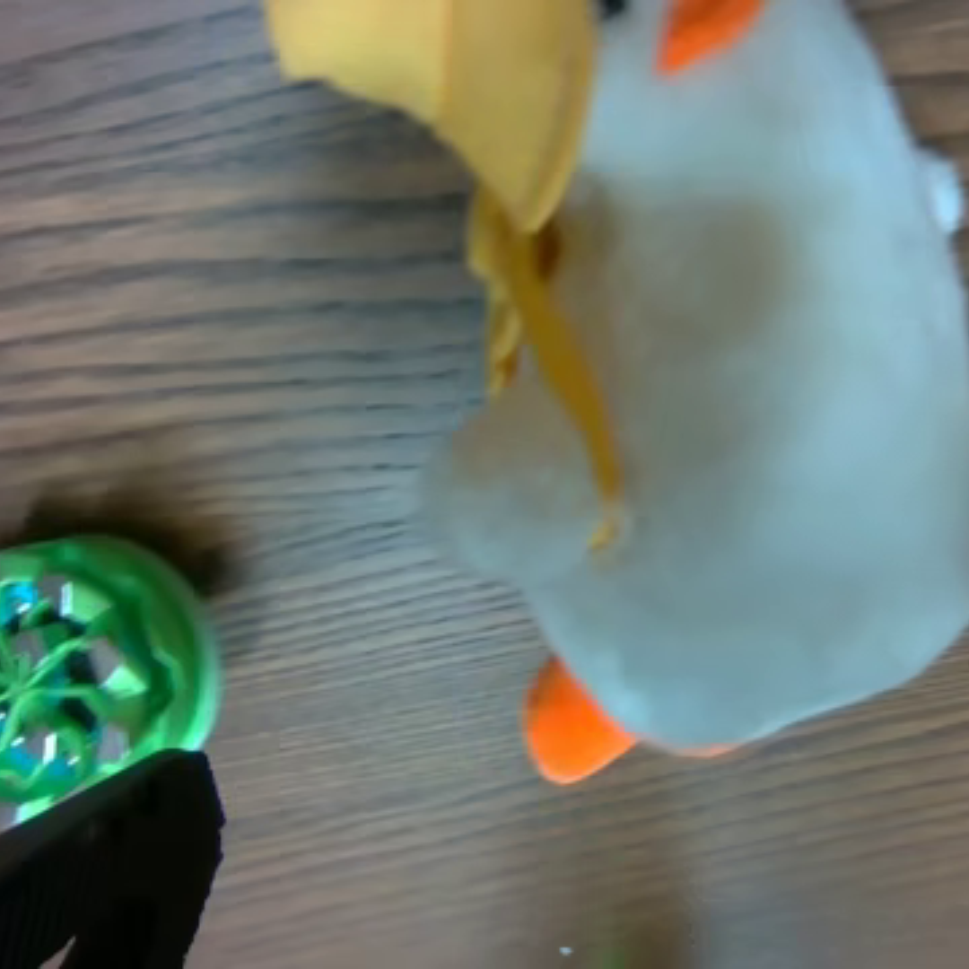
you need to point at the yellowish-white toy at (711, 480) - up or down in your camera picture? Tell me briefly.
Direction: up.
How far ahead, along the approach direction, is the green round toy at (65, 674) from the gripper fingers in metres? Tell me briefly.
0.056 m ahead.
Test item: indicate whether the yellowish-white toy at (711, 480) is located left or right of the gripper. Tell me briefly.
Right, judging by the image.
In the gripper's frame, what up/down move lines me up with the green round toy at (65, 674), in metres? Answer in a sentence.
Move the gripper 0.026 m down.
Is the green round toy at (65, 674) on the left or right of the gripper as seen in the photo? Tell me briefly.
Looks like left.
